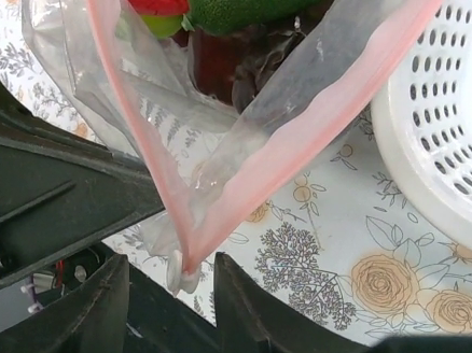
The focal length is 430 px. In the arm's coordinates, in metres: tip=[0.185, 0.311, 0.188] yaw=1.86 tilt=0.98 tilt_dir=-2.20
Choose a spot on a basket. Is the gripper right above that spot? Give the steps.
Basket: at (446, 110)
Going straight down, the gripper lands at: (350, 209)
Error right in the picture ≈ 0.055 m
Error up in the picture ≈ 0.059 m
Picture right, in the arm's axes = (cos(yaw), sin(yaw)) = (cos(1.86), sin(1.86)) = (-0.285, 0.958)
Picture up, in the arm's axes = (-sin(yaw), cos(yaw)) = (-0.958, -0.285)
Move = error right × picture right + error up × picture up = 0.055 × (-0.285, 0.958) + 0.059 × (-0.958, -0.285) = (-0.072, 0.036) m
Goal = tip + move = (0.185, 0.311) + (-0.072, 0.036) = (0.113, 0.347) m
Length of the move = √((-0.072)² + 0.036²) = 0.080 m
Lined up (within 0.02 m)? 0.080 ≥ 0.02, so no
